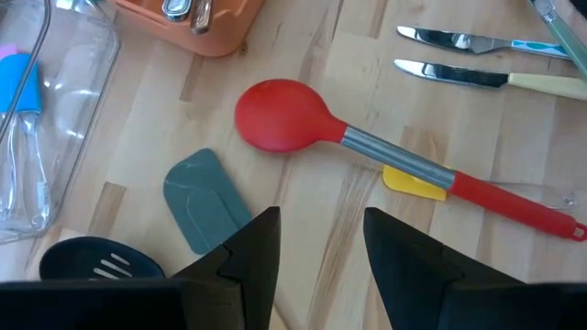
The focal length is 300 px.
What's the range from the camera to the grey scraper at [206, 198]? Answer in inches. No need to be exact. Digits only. 11
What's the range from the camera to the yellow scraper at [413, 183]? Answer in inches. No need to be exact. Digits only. 11
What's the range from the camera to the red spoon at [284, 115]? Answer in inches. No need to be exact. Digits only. 10
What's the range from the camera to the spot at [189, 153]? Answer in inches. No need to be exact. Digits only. 11
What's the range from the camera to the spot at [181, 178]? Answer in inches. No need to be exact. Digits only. 11
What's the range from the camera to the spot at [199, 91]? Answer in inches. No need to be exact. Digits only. 12
